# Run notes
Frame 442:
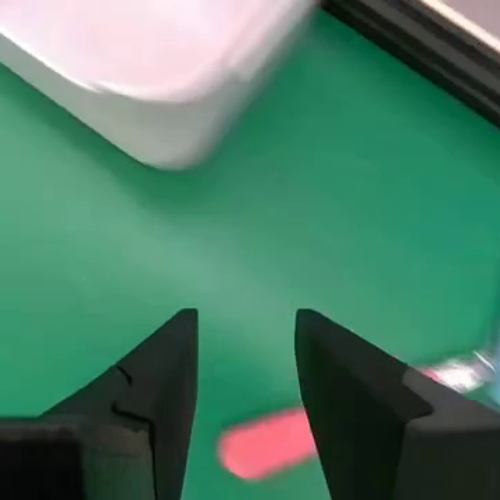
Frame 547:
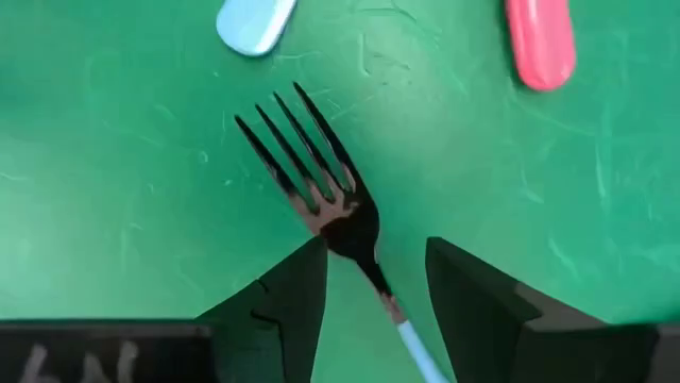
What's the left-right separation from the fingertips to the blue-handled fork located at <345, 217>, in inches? Around 0.4 inches left.
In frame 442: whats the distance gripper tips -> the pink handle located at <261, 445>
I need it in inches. The pink handle located at <261, 445> is 4.0 inches away.
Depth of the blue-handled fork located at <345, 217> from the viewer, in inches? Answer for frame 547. The depth is 5.0 inches.
